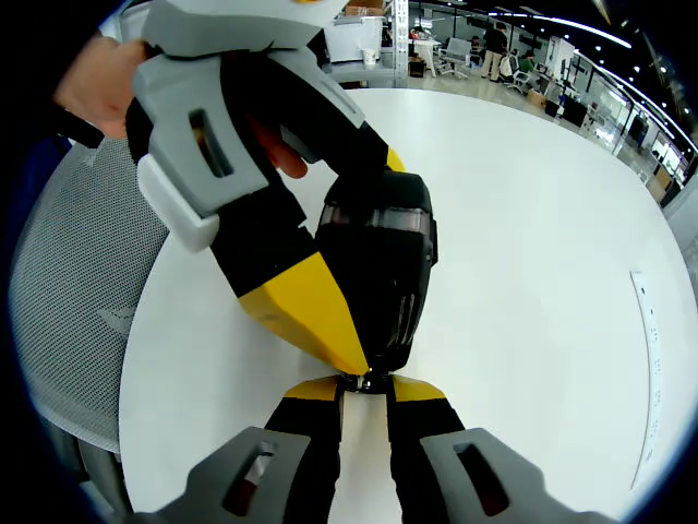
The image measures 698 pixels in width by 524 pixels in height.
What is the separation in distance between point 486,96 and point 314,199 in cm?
369.4

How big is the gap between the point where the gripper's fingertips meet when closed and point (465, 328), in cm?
6.9

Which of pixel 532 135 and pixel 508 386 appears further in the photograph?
pixel 532 135

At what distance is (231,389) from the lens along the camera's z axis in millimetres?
123

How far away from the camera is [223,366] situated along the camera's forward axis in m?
0.131

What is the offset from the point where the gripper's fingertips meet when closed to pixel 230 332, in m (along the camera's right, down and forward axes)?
(-0.095, -0.015, 0.019)

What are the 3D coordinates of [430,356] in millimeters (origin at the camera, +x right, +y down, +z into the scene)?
(43, 53, 127)

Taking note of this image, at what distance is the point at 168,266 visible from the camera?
0.599 ft

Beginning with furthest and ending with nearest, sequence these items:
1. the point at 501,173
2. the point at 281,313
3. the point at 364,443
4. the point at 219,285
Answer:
the point at 501,173
the point at 219,285
the point at 364,443
the point at 281,313

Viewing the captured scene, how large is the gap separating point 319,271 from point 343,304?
0.52 inches

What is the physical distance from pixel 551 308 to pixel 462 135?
0.245 metres

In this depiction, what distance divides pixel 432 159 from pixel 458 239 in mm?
111

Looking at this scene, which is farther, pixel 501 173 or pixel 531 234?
pixel 501 173

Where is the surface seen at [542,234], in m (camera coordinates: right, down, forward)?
(0.173, -0.032, 0.165)

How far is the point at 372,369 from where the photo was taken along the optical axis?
104 millimetres

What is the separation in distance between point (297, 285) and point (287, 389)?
0.317 ft

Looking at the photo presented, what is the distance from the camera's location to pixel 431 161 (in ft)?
0.736

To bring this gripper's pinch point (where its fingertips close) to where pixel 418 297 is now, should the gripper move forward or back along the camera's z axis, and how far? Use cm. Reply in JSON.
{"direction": "back", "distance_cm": 4.4}

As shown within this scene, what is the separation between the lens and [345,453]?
101mm

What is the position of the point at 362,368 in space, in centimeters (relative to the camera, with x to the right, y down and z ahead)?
(0.2, 3.7, 7.9)

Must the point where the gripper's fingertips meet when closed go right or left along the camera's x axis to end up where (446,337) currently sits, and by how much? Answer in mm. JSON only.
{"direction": "right", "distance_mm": 51}

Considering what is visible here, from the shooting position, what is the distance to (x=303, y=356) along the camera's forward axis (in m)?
0.133

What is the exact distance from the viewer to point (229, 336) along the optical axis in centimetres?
14.2

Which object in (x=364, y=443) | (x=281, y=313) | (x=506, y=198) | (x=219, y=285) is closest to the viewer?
(x=281, y=313)

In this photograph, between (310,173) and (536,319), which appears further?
(310,173)

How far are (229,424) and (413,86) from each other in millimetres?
3552

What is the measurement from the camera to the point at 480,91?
2.398 metres
